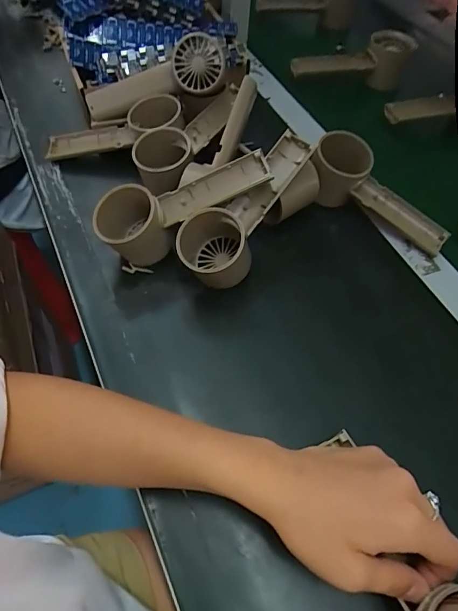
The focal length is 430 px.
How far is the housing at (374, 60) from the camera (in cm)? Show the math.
Edge pixels: (292, 59), (401, 76)
Real span ≈ 15.1 cm
Span in the image = √((401 - 292)² + (76 - 59)²) = 110 px
Depth = focal length × real span / span in the image = 430 × 15.1 / 110 = 59.0 cm
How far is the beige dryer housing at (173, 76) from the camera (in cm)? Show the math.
Edge pixels: (85, 95), (225, 57)
Real span ≈ 15.7 cm
Span in the image = √((225 - 85)² + (95 - 57)²) = 145 px
Depth = focal length × real span / span in the image = 430 × 15.7 / 145 = 46.6 cm
